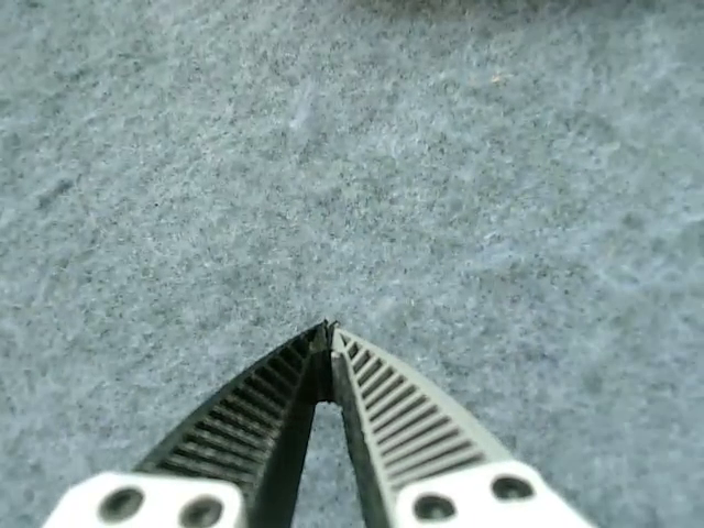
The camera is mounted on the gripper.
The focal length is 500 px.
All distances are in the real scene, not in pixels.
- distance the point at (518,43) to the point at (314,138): 6.4 cm.
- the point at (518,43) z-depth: 14.1 cm.
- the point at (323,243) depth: 14.7 cm.
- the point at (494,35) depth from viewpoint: 14.3 cm.
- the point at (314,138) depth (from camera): 15.1 cm.
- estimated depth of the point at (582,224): 13.2 cm.
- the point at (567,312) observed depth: 13.1 cm.
